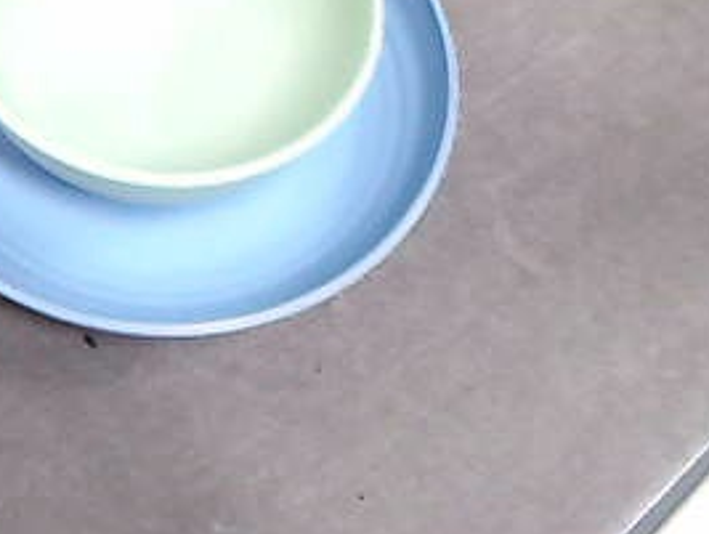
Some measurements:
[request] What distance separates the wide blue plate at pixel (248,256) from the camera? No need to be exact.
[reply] 0.40 m
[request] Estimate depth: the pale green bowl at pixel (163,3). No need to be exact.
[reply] 0.44 m
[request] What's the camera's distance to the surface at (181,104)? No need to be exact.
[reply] 0.43 m
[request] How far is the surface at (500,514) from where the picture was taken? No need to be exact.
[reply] 0.39 m
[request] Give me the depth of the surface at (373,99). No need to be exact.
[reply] 0.44 m
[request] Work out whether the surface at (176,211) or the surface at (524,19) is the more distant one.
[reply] The surface at (524,19)
